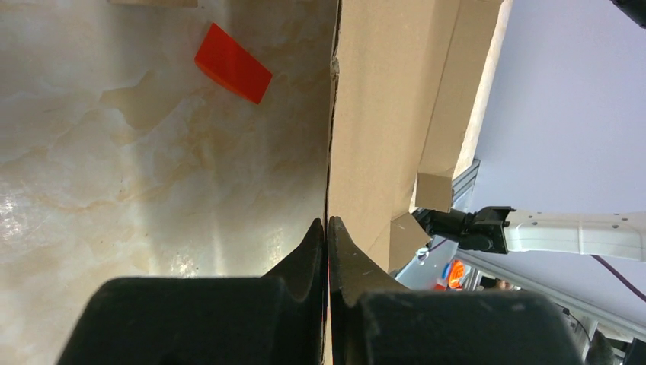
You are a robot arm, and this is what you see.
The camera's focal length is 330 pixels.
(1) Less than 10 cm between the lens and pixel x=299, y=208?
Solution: No.
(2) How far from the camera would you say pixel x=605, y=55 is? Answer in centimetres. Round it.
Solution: About 66 cm.
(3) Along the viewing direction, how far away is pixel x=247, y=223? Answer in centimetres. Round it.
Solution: About 27 cm.
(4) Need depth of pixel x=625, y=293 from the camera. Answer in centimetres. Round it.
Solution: About 78 cm.
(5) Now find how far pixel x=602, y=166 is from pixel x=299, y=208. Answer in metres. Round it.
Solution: About 0.76 m.
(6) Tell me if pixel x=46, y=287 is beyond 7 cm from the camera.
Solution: Yes.
